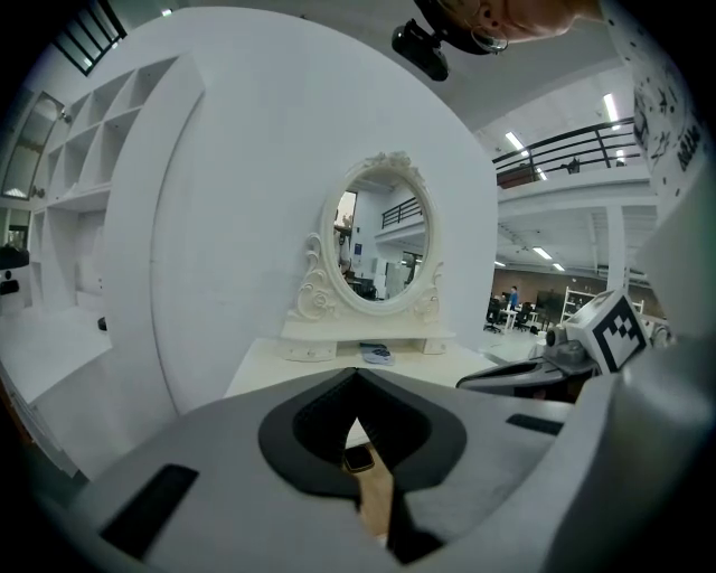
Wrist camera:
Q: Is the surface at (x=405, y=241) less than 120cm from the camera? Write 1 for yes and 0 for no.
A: 1
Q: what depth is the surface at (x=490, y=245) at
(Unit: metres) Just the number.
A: 0.951
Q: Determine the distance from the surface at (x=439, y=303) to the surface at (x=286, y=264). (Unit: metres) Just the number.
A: 0.716
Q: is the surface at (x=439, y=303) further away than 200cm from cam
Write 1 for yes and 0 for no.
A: 0
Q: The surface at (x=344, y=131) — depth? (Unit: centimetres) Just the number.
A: 58.0
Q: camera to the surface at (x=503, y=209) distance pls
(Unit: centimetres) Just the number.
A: 246.1
